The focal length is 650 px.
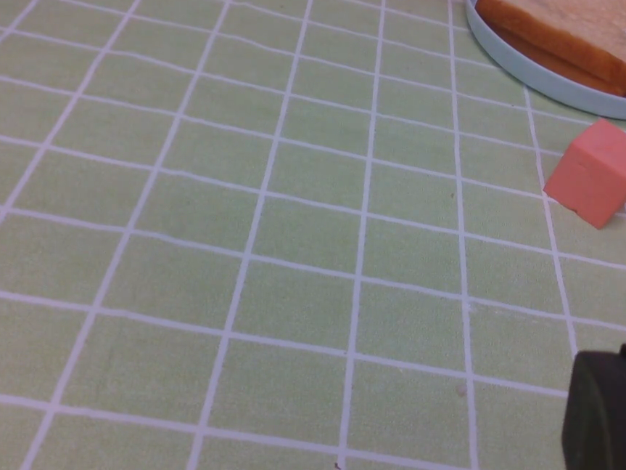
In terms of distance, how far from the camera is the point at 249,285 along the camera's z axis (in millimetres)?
271

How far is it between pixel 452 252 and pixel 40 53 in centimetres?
23.4

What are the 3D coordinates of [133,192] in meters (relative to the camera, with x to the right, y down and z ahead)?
(-0.078, -0.019, 0.296)

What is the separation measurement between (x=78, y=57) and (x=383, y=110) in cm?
16.6

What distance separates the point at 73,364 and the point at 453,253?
0.553ft

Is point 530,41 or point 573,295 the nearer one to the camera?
point 573,295

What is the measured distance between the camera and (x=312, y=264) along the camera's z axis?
0.285 metres

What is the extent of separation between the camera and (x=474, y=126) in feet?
1.264

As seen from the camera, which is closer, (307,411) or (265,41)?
(307,411)

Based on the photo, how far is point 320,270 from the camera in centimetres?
28.3

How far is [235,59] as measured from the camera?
38.4 cm

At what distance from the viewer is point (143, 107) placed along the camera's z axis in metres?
0.337

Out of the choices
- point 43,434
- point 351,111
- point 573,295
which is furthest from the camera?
point 351,111

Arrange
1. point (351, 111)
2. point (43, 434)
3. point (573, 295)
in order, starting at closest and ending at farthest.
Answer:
point (43, 434)
point (573, 295)
point (351, 111)

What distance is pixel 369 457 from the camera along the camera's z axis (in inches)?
8.93

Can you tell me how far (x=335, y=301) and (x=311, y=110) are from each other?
134 mm

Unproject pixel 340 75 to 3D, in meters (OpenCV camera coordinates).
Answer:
(0.017, -0.096, 0.396)

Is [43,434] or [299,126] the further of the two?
[299,126]

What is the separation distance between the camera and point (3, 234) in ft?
0.874

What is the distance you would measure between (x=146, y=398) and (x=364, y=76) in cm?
24.6

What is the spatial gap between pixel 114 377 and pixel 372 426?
3.59 inches

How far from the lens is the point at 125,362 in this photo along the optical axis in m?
0.237

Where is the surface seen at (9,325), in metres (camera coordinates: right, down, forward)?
(-0.105, 0.031, 0.239)
